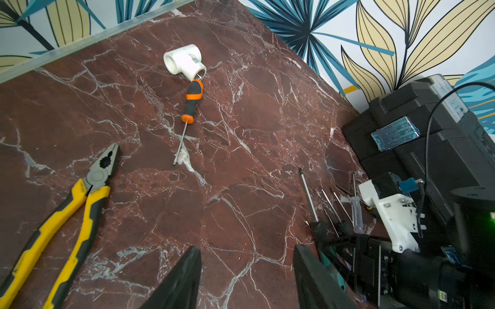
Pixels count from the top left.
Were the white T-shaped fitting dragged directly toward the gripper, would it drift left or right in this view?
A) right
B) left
A)
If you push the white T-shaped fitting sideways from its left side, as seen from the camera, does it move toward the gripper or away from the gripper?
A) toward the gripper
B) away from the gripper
A)
